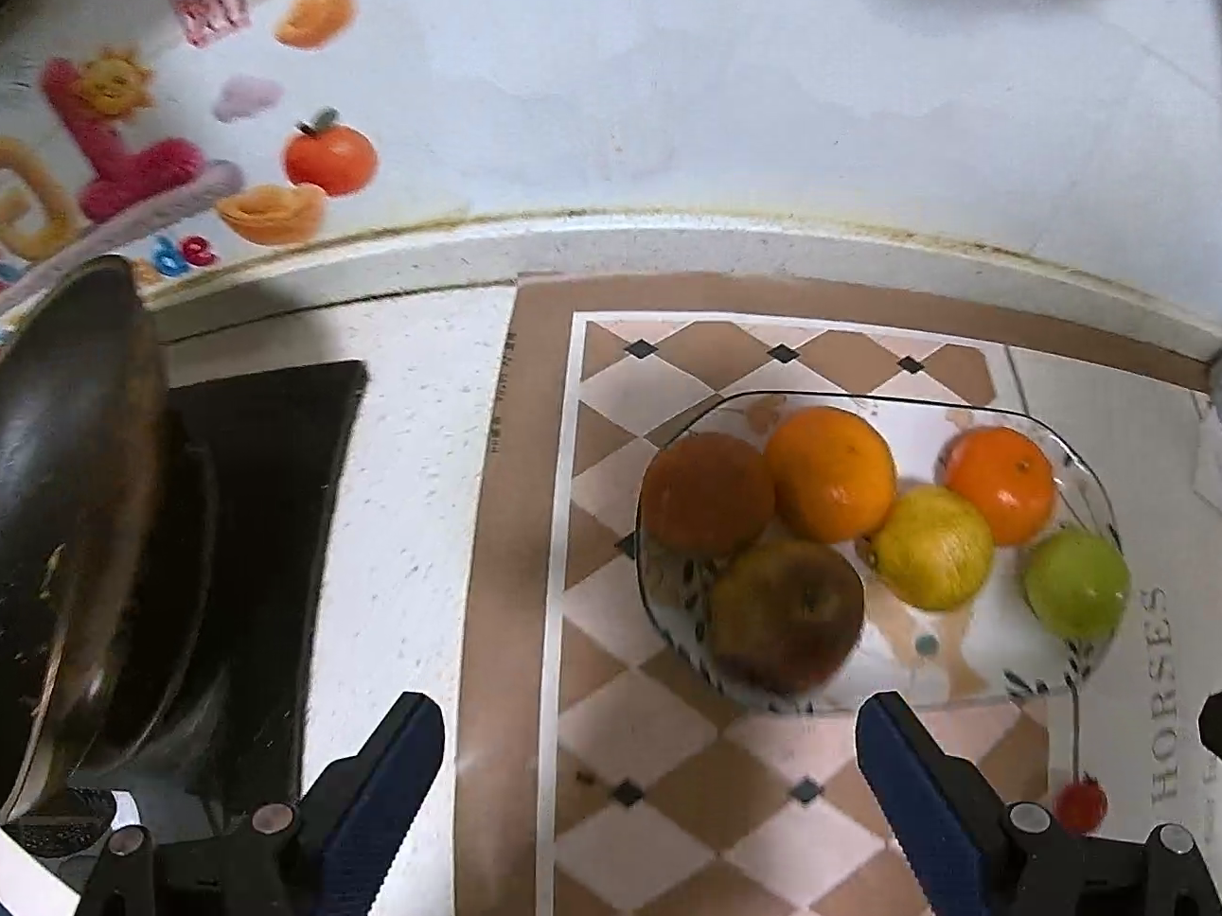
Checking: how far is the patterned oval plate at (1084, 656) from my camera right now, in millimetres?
239 millimetres
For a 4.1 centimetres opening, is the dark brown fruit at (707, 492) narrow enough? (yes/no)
no
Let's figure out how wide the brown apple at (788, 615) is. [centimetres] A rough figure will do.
6 centimetres
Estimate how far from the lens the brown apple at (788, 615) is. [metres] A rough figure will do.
0.21 metres
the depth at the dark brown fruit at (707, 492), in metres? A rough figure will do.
0.23 metres
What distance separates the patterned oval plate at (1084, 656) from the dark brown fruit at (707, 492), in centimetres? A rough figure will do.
22 centimetres
